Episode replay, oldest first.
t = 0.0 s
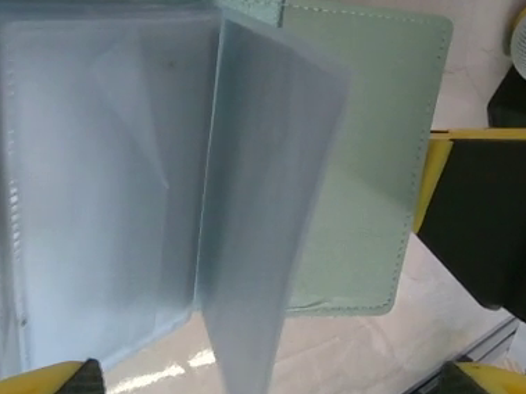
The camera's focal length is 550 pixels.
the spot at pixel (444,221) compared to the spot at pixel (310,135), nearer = spot at pixel (310,135)
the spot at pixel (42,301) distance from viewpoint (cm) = 13.8
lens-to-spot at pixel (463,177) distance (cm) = 17.2
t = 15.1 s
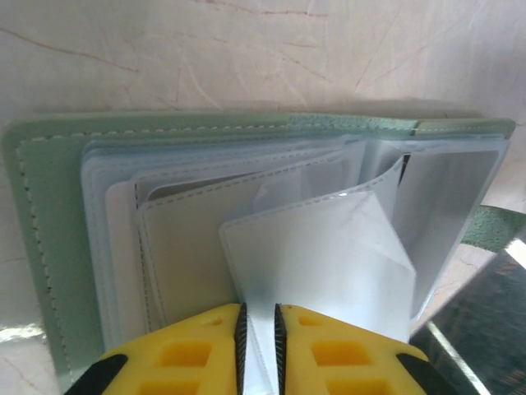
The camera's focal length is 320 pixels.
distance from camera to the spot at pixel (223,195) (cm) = 7.8
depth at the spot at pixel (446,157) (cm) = 10.8
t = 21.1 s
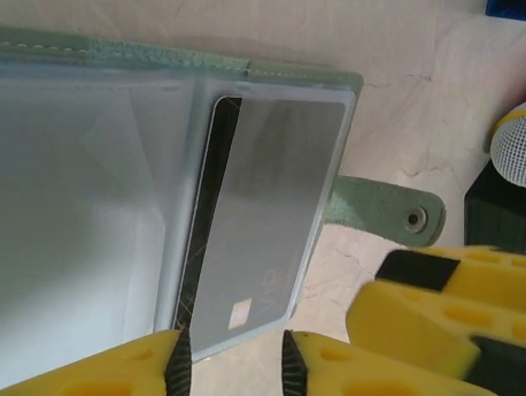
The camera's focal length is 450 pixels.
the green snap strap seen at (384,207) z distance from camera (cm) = 17.6
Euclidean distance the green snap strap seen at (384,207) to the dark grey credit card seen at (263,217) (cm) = 5.7
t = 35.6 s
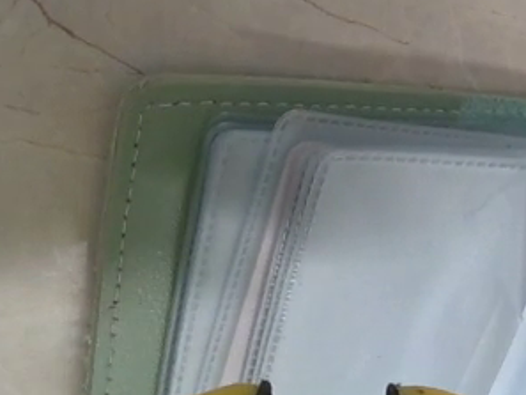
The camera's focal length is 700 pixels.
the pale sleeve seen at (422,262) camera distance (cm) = 12.3
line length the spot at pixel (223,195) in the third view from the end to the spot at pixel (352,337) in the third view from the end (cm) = 4.3
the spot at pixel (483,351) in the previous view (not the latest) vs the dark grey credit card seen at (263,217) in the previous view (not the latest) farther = dark grey credit card seen at (263,217) in the previous view (not the latest)
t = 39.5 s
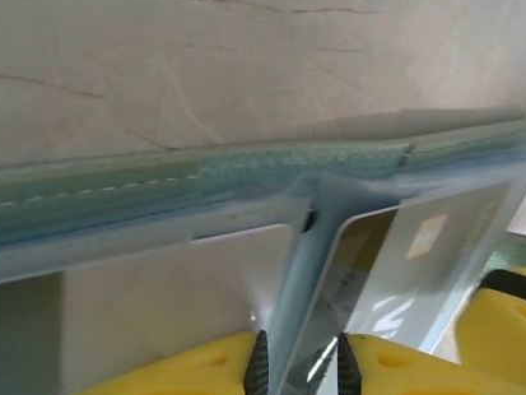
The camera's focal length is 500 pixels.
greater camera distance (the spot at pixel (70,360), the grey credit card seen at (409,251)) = grey credit card seen at (409,251)
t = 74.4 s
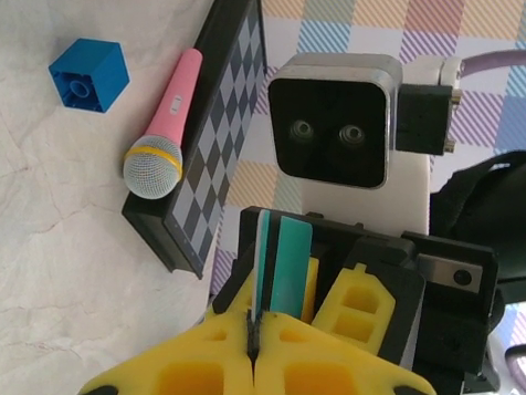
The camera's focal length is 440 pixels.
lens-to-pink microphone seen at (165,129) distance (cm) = 39.1
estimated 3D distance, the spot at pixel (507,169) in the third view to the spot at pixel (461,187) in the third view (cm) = 2.9
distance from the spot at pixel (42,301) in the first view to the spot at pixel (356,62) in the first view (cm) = 10.8
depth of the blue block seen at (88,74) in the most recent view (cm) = 27.3
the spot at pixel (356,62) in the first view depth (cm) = 15.9
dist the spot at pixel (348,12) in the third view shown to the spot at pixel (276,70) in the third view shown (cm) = 3.6
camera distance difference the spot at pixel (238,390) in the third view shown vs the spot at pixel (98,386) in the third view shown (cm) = 13.5
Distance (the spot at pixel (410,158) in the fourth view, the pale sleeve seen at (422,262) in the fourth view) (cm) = 2.2
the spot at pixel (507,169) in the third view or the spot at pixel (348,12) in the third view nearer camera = spot at pixel (348,12) in the third view
